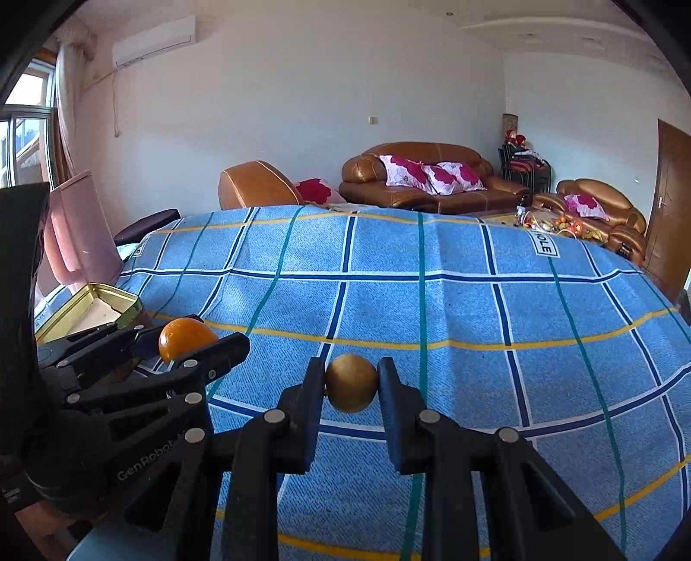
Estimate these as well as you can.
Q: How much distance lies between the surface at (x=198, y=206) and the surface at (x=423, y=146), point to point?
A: 238.1 cm.
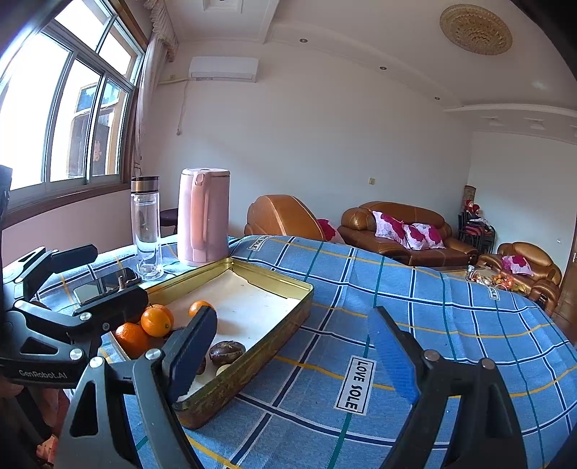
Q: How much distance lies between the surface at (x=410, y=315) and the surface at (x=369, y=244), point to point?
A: 193.9 cm.
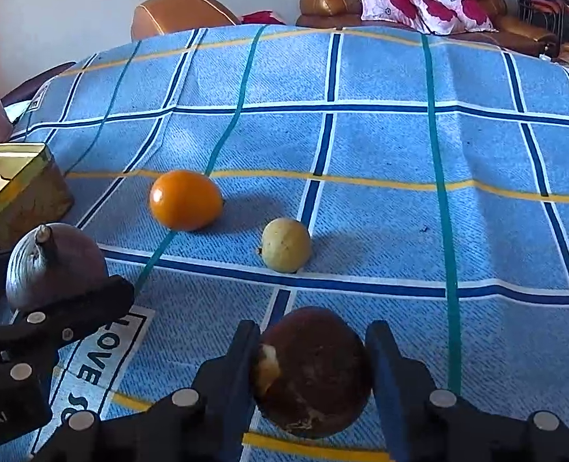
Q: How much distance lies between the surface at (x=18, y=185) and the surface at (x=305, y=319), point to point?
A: 21.4 cm.
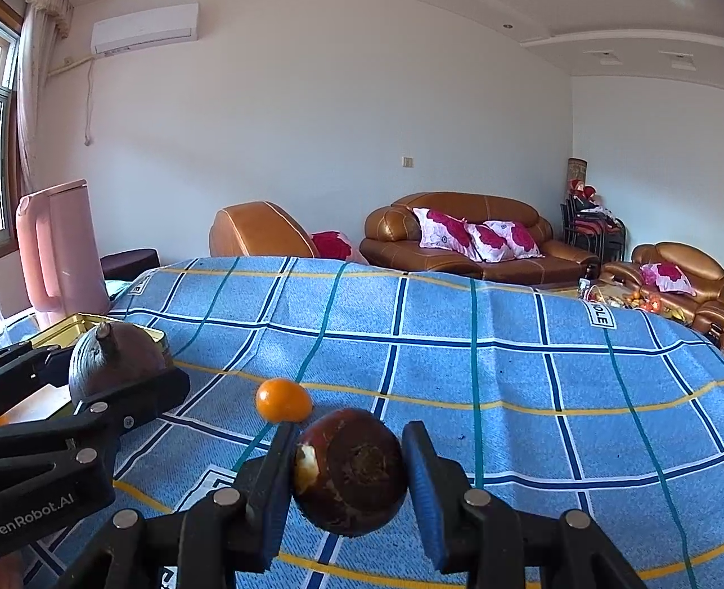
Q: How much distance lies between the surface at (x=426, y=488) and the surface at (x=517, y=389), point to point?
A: 23.1 cm.
